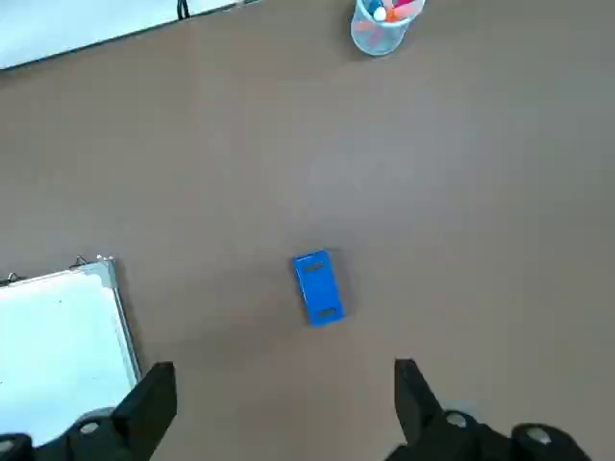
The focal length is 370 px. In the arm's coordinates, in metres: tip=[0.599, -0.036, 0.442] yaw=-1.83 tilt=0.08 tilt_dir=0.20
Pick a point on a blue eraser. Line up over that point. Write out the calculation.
Blue eraser: at (312, 268)
Spot straight below the gripper: (313, 257)
Error right in the image ≈ -0.002 m
Error up in the image ≈ -0.016 m
Image right, in the arm's axes = (cos(yaw), sin(yaw)) = (cos(-1.83), sin(-1.83)) = (-0.256, -0.967)
Image up, in the arm's axes = (-sin(yaw), cos(yaw)) = (0.967, -0.256)
Move = error right · image right + error up · image up = -0.002 · (-0.256, -0.967) + (-0.016) · (0.967, -0.256) = (-0.015, 0.006) m
Target = tip + move = (0.599, -0.036) + (-0.015, 0.006) = (0.584, -0.030) m
Distance to move = √((-0.015)² + 0.006²) = 0.016 m
Lined up already (within 0.02 m)? 0.016 < 0.02, so yes
